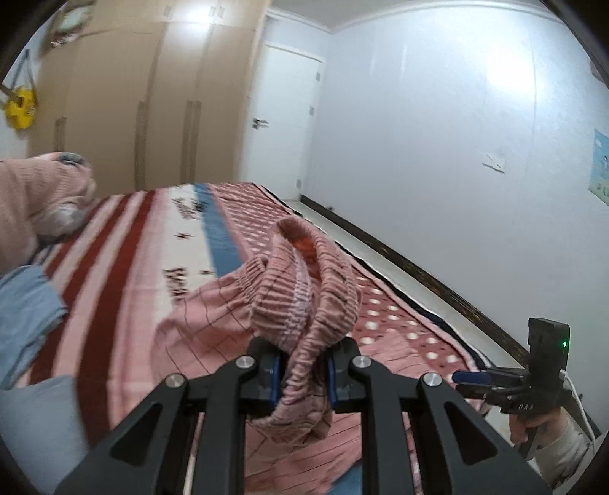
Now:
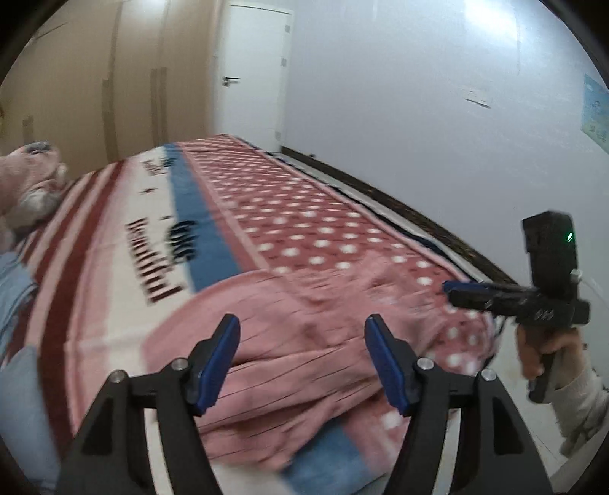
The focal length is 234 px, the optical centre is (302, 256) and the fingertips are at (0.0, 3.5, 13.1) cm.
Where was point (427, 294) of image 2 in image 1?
[433, 368]
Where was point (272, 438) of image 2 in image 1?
[320, 474]
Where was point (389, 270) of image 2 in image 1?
[405, 348]
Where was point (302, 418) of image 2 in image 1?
[342, 458]
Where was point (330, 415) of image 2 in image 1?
[356, 457]
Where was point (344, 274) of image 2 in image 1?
[368, 348]
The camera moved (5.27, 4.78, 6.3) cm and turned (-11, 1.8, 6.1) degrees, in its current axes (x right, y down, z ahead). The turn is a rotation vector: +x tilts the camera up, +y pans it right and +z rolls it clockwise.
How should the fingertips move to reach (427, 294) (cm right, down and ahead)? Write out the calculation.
Match in image 1: (433, 368)
Lens distortion: too large to triangulate
Depth: about 30.5 cm
Right of the camera: about 18.3 cm
Down from the camera: about 5.5 cm
Offset = (right, down, depth) - fingertips = (18.3, 5.5, 30.5) - (0.0, 3.5, 13.1) = (18.3, 2.0, 17.4) cm
If I closed now, would that point be between the fingertips? no
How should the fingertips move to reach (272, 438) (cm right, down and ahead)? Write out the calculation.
Match in image 1: (320, 474)
Lens distortion: too large to triangulate
Depth: about 14.0 cm
Right of the camera: about -2.3 cm
Down from the camera: about 14.1 cm
Offset = (right, down, depth) - fingertips = (-2.3, 14.1, 14.0) - (0.0, 3.5, 13.1) = (-2.3, 10.6, 0.9) cm
If I closed now, would that point be between the fingertips? no
